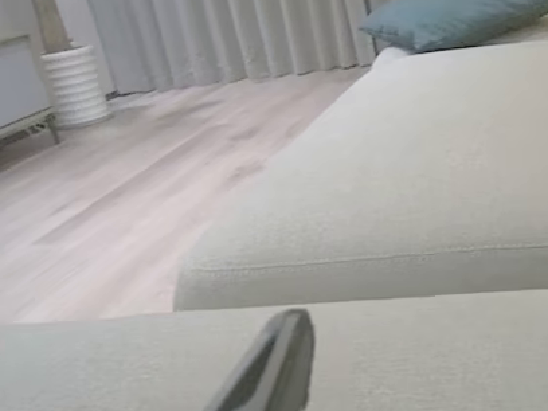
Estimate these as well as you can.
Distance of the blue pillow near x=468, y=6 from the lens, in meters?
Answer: It's roughly 1.67m from the lens.
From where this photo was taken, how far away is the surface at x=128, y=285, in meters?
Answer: Somewhere near 1.63m.
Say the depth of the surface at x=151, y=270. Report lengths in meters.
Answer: Estimated at 1.68m.
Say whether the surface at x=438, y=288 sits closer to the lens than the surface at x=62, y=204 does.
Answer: yes
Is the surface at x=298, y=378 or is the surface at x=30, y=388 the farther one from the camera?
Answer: The surface at x=30, y=388 is deeper.
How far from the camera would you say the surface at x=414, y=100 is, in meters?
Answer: That's 1.14m.
